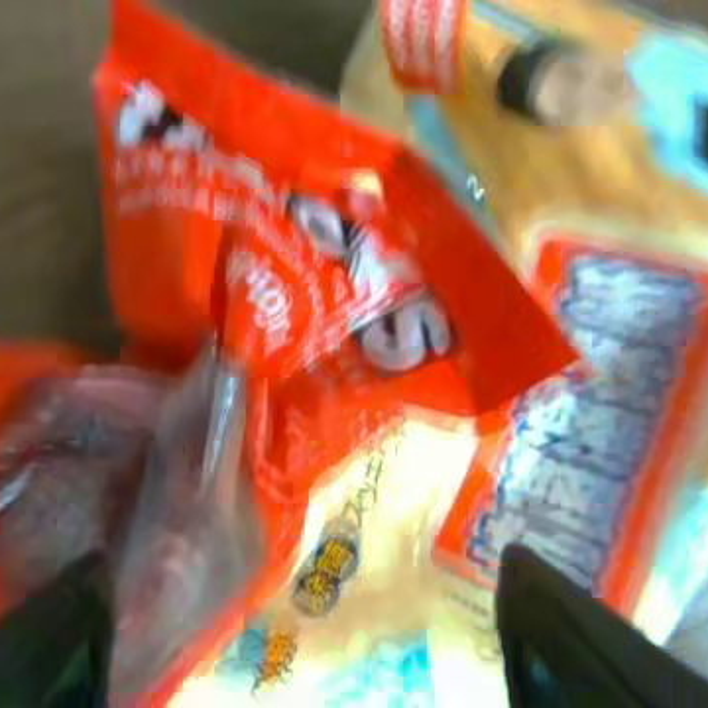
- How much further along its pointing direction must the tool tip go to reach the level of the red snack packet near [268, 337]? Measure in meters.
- 0.05 m
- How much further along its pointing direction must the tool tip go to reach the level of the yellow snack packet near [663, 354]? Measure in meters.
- 0.05 m
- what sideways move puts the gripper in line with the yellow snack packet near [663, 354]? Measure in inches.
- Right 3 in
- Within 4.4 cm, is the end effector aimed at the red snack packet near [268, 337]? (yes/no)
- Yes
